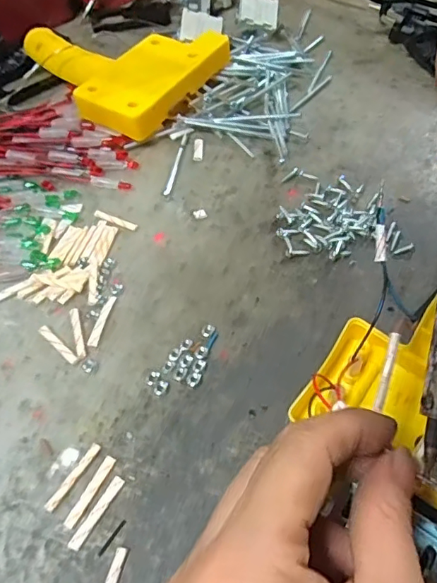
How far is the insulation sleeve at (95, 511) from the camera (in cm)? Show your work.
Edge pixels: (121, 478), (71, 550)
Real size ≈ 3.7 cm
Size in pixels = sqrt((121 - 71)^2 + (550 - 478)^2) = 88 px
Focal length ≈ 500 px
Depth = focal length * real size / size in pixels = 500 * 3.7 / 88 = 21.0 cm
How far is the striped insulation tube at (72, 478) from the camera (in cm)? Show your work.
Edge pixels: (98, 444), (47, 511)
Real size ≈ 3.7 cm
Size in pixels = sqrt((98 - 47)^2 + (511 - 444)^2) = 84 px
Depth = focal length * real size / size in pixels = 500 * 3.7 / 84 = 22.0 cm
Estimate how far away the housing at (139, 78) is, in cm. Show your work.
Edge pixels: (24, 50), (230, 55)
Real size ≈ 17.0 cm
Size in pixels = sqrt((230 - 24)^2 + (55 - 50)^2) = 206 px
Depth = focal length * real size / size in pixels = 500 * 17.0 / 206 = 41.3 cm
